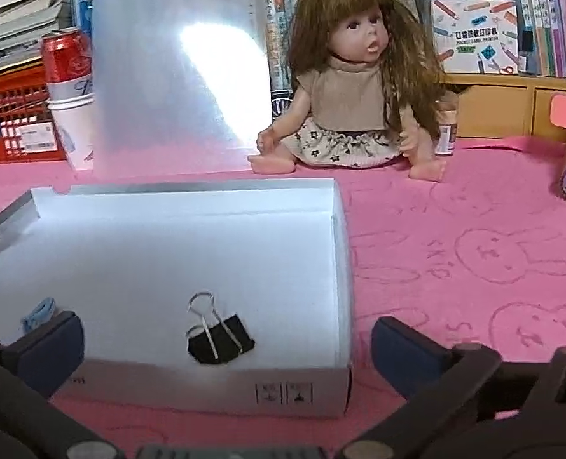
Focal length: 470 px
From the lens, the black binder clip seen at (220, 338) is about 26.4 centimeters away.
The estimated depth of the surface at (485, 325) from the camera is 28.1 centimeters.
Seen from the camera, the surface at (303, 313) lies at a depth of 29.9 centimeters.
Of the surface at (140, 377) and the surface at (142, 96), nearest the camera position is the surface at (140, 377).
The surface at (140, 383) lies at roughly 22.1 centimeters from the camera.
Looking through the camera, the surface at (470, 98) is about 56.5 centimeters away.
